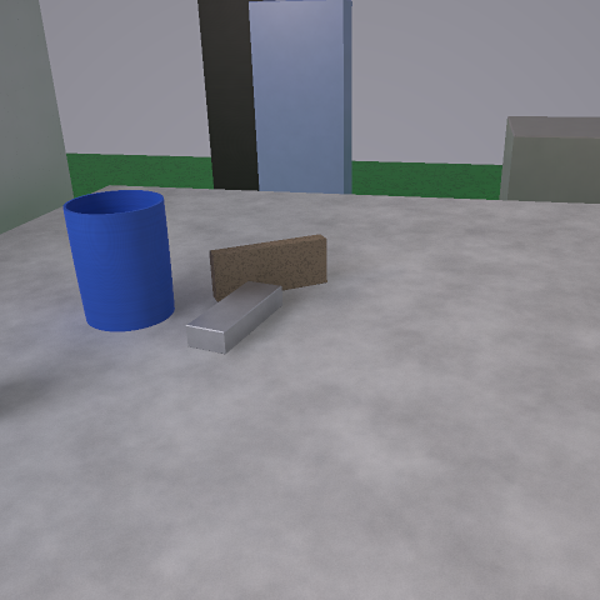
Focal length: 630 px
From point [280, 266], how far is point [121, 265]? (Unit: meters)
0.168
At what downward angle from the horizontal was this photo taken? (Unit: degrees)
24
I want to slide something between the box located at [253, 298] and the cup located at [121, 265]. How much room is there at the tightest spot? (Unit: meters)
0.052
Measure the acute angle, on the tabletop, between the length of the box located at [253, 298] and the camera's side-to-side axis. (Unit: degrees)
65
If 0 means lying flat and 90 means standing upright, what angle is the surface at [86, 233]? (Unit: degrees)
90
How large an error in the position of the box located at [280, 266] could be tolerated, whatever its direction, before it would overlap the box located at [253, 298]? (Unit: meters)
0.008
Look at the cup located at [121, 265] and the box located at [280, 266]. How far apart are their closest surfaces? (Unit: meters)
0.040
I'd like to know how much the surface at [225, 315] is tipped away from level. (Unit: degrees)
0
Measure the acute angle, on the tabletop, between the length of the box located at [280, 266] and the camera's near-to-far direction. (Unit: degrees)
69
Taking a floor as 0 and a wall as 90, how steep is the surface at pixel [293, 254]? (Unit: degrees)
90
